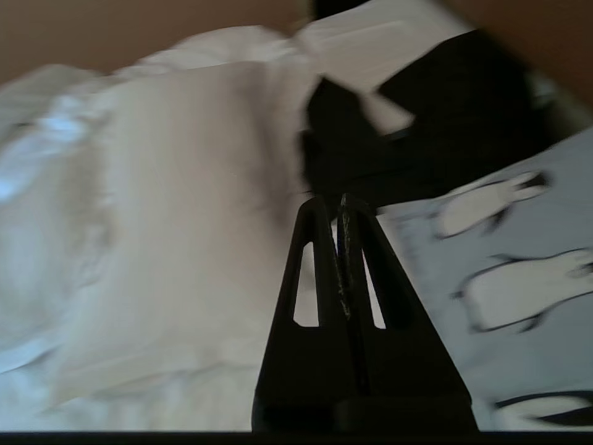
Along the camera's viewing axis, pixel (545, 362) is 11 inches out.
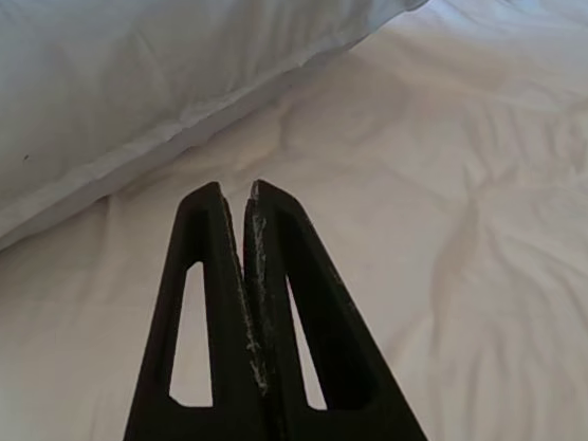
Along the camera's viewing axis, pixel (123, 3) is 20 inches out.
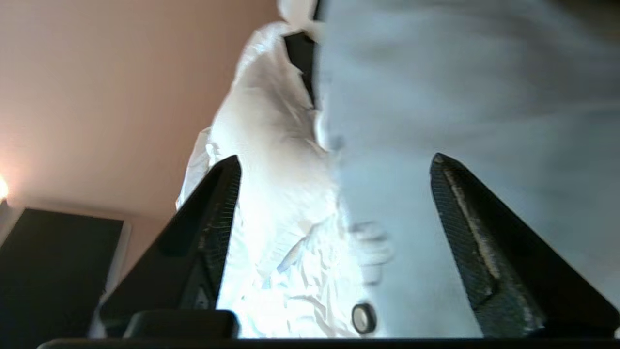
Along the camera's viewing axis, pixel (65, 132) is 93 inches out.
